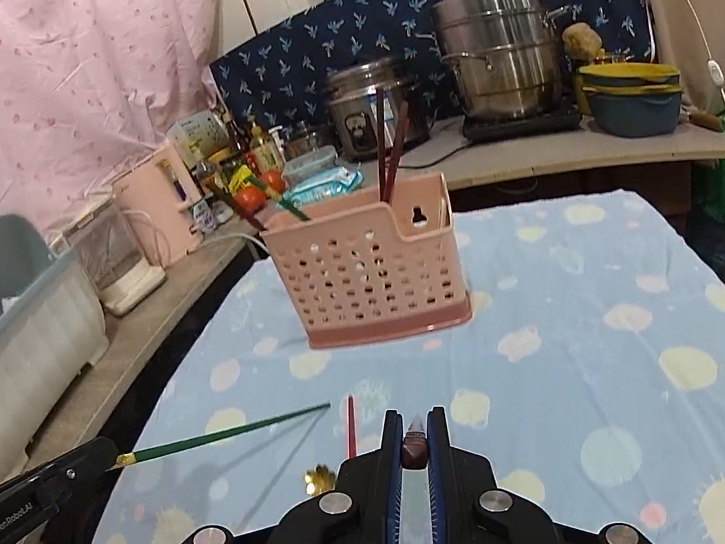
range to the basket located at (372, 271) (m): 0.389
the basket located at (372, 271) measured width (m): 0.179
